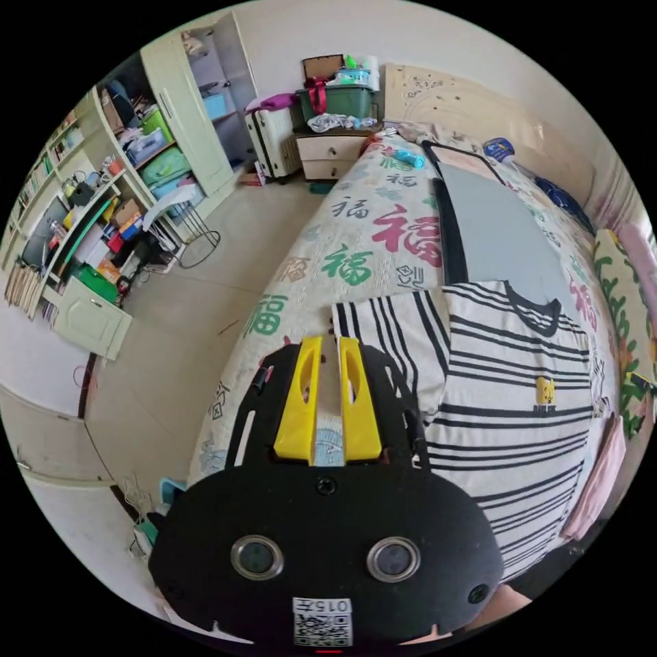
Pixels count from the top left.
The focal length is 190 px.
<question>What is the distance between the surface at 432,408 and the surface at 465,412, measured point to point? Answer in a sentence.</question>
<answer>As the crow flies, the surface at 432,408 to the surface at 465,412 is 6.6 centimetres.</answer>
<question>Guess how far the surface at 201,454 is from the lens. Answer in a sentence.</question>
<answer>The camera is separated from the surface at 201,454 by 30.8 centimetres.</answer>
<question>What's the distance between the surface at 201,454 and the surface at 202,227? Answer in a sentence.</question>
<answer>distance from the surface at 201,454 to the surface at 202,227 is roughly 215.8 centimetres</answer>
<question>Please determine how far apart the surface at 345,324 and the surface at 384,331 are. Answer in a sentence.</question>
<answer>The segment joining the surface at 345,324 and the surface at 384,331 has a length of 7.8 centimetres.</answer>
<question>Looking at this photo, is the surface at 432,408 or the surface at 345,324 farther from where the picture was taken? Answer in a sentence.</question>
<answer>Of the surface at 432,408 and the surface at 345,324, the more distant from the viewpoint is the surface at 345,324.</answer>
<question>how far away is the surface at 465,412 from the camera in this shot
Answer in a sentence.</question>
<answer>In camera coordinates, the surface at 465,412 has a depth of 27.8 centimetres.</answer>
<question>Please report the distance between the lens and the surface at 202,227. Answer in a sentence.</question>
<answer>Relative to the camera, the surface at 202,227 sits at a depth of 156.9 centimetres.</answer>
